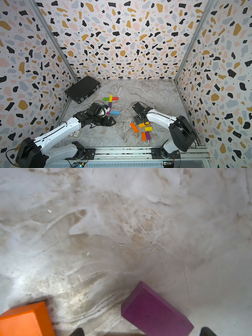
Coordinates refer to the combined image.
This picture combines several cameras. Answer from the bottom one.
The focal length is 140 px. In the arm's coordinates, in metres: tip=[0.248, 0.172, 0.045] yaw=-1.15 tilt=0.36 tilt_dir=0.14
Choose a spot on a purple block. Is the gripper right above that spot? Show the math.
Purple block: at (156, 317)
Spot straight below the gripper: (141, 321)
Gap right in the image ~ 0.012 m
Gap up in the image ~ 0.002 m
Image right, in the arm's axes = (cos(yaw), sin(yaw)) = (cos(-1.15), sin(-1.15)) = (0.408, -0.913)
Image up, in the arm's axes = (-sin(yaw), cos(yaw)) = (0.913, 0.408)
Move = gap right * image right + gap up * image up = 0.012 * (0.408, -0.913) + 0.002 * (0.913, 0.408) = (0.007, -0.010) m
New position = tip + move = (0.248, 0.172) + (0.007, -0.010) = (0.255, 0.162) m
Distance to move = sqrt(0.007**2 + (-0.010)**2) = 0.012 m
Lined up (within 0.02 m)? 0.012 < 0.02, so yes
